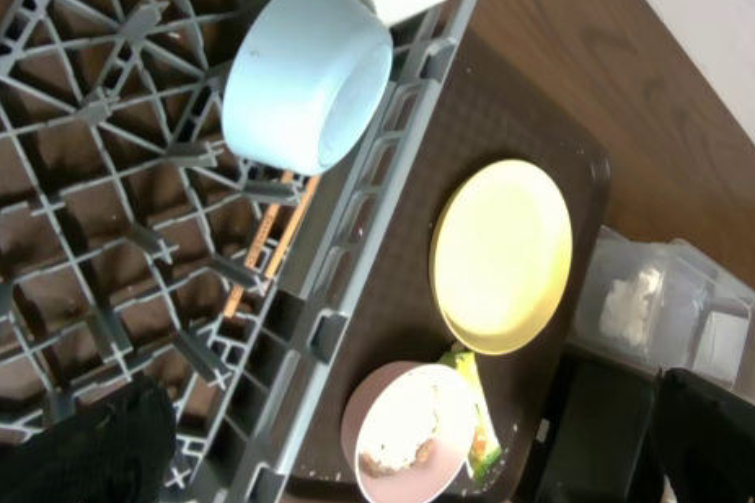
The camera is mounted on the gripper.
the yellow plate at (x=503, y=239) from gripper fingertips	0.433 m
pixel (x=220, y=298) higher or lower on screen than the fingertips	higher
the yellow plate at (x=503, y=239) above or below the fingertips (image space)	above
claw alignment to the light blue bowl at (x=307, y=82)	left 0.049 m, up 0.015 m
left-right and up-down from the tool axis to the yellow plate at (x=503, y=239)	right 0.093 m, down 0.178 m
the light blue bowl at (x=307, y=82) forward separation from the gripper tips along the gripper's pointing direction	0.194 m
